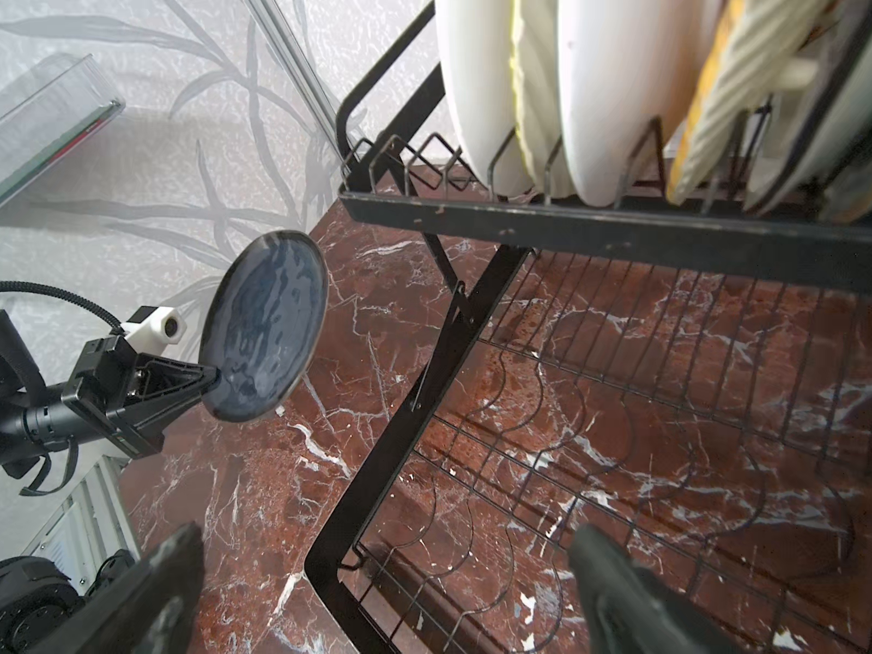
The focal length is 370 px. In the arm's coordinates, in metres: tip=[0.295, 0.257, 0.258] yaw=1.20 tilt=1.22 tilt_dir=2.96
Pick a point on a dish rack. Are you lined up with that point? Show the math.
Dish rack: pixel (674, 405)
Where the gripper would land if lowered vertically: (545, 623)
Error right in the picture: about 0.134 m
Error up in the picture: about 0.126 m
Picture right, in the arm's axes = (cos(yaw), sin(yaw)) = (cos(1.20), sin(1.20)) = (0.362, 0.932)
Picture up, in the arm's axes = (-sin(yaw), cos(yaw)) = (-0.932, 0.362)
Move = error right * picture right + error up * picture up = 0.134 * (0.362, 0.932) + 0.126 * (-0.932, 0.362) = (-0.069, 0.171) m
Target = tip + move = (0.295, 0.257) + (-0.069, 0.171) = (0.226, 0.428) m
Distance to move = sqrt((-0.069)^2 + 0.171^2) = 0.184 m
Lined up (within 0.02 m)? 0.184 >= 0.02, so no
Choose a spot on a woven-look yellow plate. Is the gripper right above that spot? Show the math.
Woven-look yellow plate: pixel (761, 32)
Where the gripper would land if lowered vertically: (545, 623)
Error right in the picture: about 0.109 m
Error up in the picture: about 0.071 m
Picture right, in the arm's axes = (cos(yaw), sin(yaw)) = (cos(1.20), sin(1.20)) = (0.362, 0.932)
Picture up, in the arm's axes = (-sin(yaw), cos(yaw)) = (-0.932, 0.362)
Move = error right * picture right + error up * picture up = 0.109 * (0.362, 0.932) + 0.071 * (-0.932, 0.362) = (-0.027, 0.127) m
Target = tip + move = (0.295, 0.257) + (-0.027, 0.127) = (0.268, 0.384) m
Distance to move = sqrt((-0.027)^2 + 0.127^2) = 0.130 m
Lined up (within 0.02 m)? 0.130 >= 0.02, so no
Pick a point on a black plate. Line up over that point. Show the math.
Black plate: pixel (263, 325)
Where the gripper would land if lowered vertically: (545, 623)
Error right in the picture: about -0.179 m
Error up in the picture: about 0.210 m
Picture right, in the arm's axes = (cos(yaw), sin(yaw)) = (cos(1.20), sin(1.20)) = (0.362, 0.932)
Picture up, in the arm's axes = (-sin(yaw), cos(yaw)) = (-0.932, 0.362)
Move = error right * picture right + error up * picture up = -0.179 * (0.362, 0.932) + 0.210 * (-0.932, 0.362) = (-0.261, -0.091) m
Target = tip + move = (0.295, 0.257) + (-0.261, -0.091) = (0.034, 0.166) m
Distance to move = sqrt((-0.261)^2 + (-0.091)^2) = 0.276 m
Lined up to begin with (within 0.02 m)? 0.276 >= 0.02, so no
